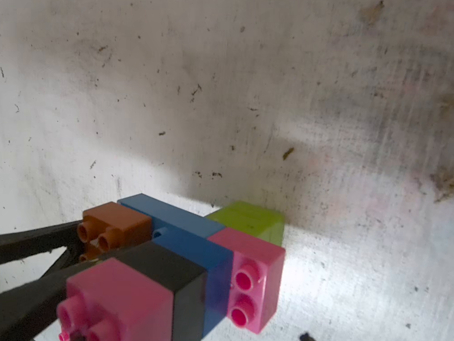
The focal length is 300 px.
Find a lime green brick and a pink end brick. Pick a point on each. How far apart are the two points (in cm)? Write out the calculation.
Lime green brick: pixel (259, 222), depth ≈ 16.6 cm
Pink end brick: pixel (259, 257), depth ≈ 13.3 cm
Gap in the image plane ≈ 1.3 cm
Depth gap = 16.6 - 13.3 = 3.3 cm
Total distance = sqrt(gap in the image plane^2 + depth gap^2) = sqrt(1.3^2 + 3.3^2) = 3.5 cm
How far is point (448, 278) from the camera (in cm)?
13.7
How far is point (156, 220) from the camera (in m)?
0.17
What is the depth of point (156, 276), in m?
0.11
